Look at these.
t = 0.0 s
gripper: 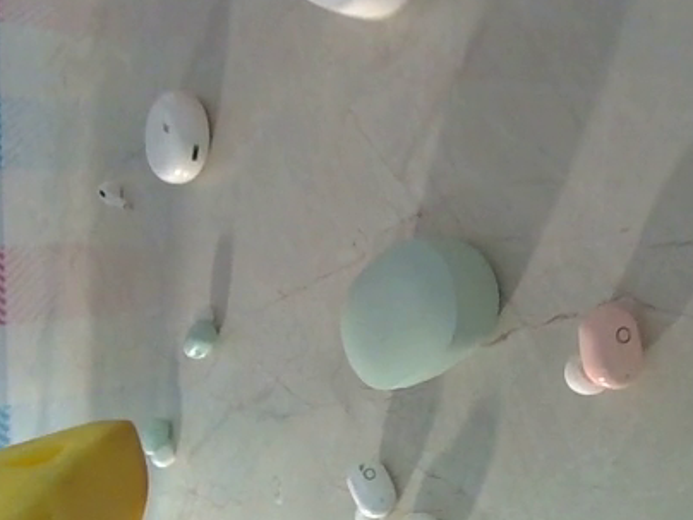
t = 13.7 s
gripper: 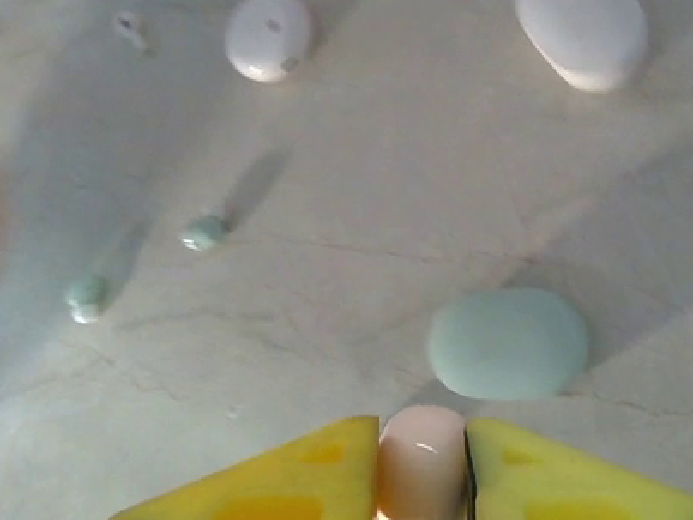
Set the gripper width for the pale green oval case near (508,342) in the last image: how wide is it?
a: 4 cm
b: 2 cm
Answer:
a
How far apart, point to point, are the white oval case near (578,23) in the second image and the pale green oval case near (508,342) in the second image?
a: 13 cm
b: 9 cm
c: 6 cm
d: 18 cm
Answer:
a
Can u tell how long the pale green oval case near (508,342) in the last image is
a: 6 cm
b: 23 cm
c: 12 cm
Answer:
a
